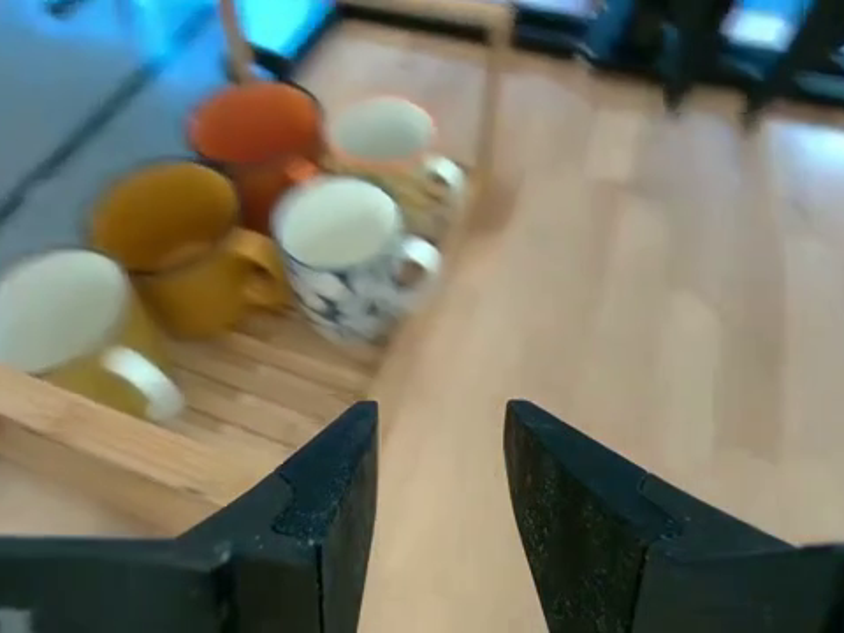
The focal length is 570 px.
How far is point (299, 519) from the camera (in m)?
0.06
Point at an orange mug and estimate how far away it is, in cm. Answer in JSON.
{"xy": [254, 125], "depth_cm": 49.1}
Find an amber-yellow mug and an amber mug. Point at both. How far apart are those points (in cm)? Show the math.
Amber-yellow mug: pixel (58, 324), depth ≈ 33.0 cm
Amber mug: pixel (203, 266), depth ≈ 38.9 cm
Difference across the image ≈ 7.7 cm
Depth difference = 38.9 - 33.0 = 5.9 cm
Distance = √(difference across the image² + depth difference²) = √(7.7² + 5.9²) = 9.7 cm
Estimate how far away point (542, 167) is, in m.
0.57
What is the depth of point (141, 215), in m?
0.44
